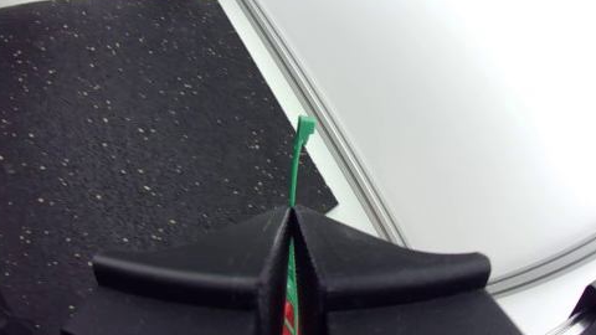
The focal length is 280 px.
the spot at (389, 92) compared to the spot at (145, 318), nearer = spot at (145, 318)
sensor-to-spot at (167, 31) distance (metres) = 0.476
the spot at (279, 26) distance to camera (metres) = 0.686
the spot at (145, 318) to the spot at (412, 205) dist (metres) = 0.639
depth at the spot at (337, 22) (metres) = 0.583
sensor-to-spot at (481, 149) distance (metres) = 0.471
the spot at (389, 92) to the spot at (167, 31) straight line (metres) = 0.481
